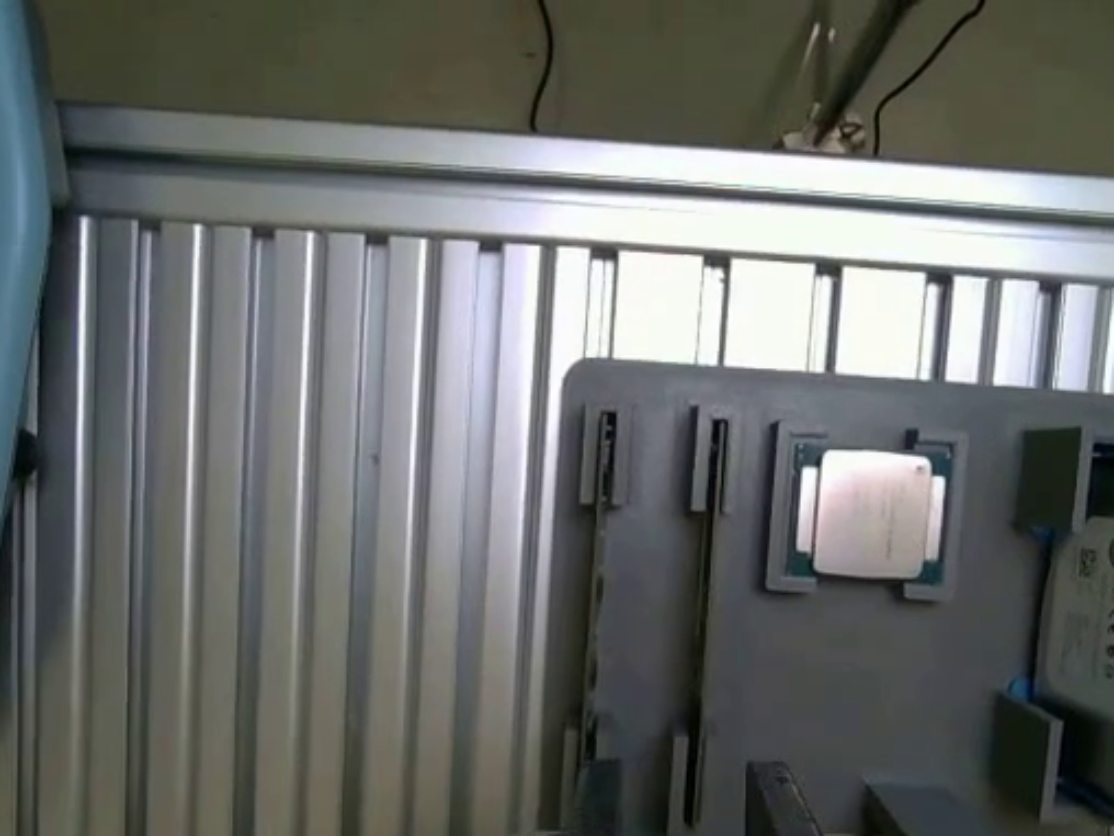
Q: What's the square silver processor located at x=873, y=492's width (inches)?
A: I'd say 1.5 inches.
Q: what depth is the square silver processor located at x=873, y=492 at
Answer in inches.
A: That's 11.3 inches.
